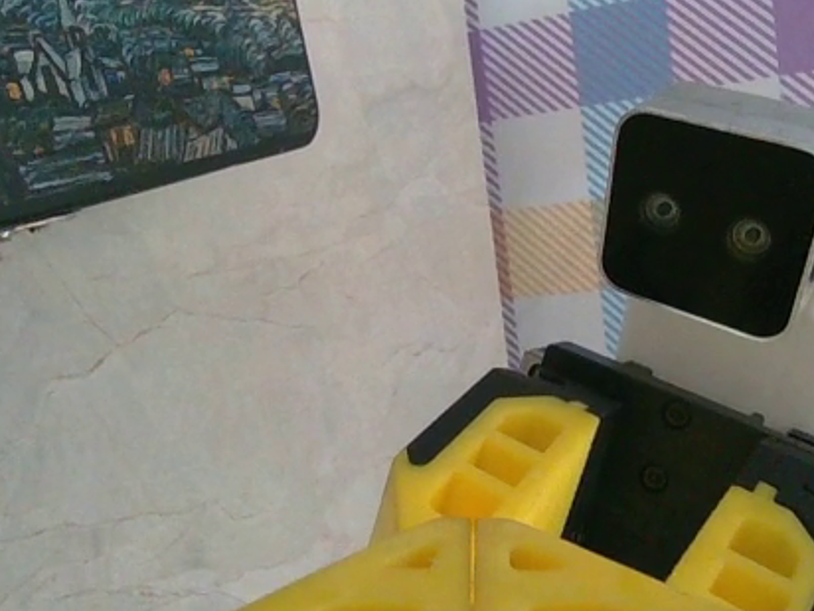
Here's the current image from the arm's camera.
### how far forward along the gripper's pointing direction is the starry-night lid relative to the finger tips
4.7 inches.

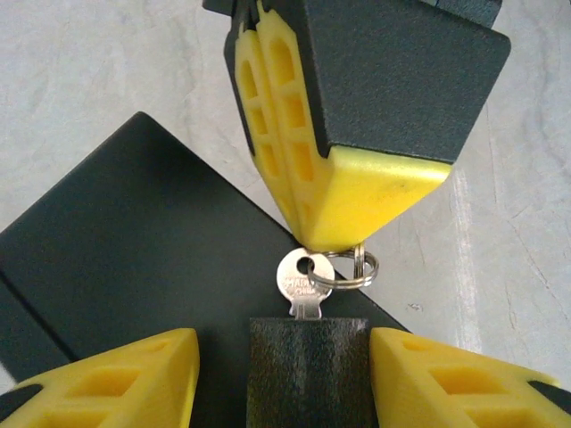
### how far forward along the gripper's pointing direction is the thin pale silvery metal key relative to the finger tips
0.6 inches.

